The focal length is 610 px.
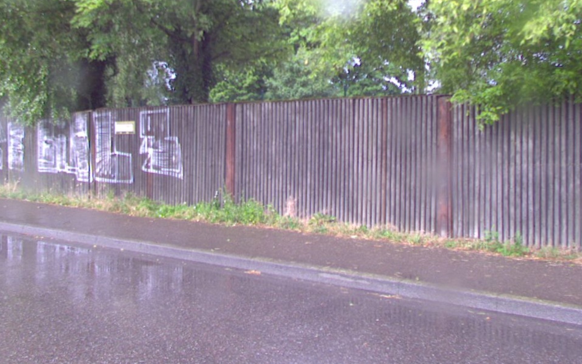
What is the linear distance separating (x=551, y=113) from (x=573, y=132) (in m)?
0.35

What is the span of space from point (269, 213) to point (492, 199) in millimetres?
3704

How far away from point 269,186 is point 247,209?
0.55 metres

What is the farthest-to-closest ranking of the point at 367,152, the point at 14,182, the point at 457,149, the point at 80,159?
1. the point at 14,182
2. the point at 80,159
3. the point at 367,152
4. the point at 457,149

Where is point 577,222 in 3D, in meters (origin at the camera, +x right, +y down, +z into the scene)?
(3.56, 0.47, 7.67)

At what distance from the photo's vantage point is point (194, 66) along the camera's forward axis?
482 inches

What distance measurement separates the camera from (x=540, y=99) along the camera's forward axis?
25.3ft

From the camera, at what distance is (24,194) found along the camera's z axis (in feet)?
47.6

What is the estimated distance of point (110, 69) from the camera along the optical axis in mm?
16155

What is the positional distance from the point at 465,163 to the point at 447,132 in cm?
51

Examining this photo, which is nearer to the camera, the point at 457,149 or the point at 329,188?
the point at 457,149

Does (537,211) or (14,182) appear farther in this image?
(14,182)

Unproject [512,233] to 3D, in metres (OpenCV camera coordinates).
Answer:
(2.90, 0.64, 8.10)

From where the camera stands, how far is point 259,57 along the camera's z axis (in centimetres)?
1353

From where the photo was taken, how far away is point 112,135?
12799 mm

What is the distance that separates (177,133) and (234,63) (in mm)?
5432

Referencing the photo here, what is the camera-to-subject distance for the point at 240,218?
10.2m

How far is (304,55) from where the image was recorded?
292 inches

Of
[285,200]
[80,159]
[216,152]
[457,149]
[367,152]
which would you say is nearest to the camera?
[457,149]

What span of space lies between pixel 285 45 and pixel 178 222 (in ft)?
20.3

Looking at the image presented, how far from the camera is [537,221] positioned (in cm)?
793

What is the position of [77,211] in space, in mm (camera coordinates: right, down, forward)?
(-4346, 578, 12406)

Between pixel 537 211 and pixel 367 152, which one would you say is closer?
pixel 537 211
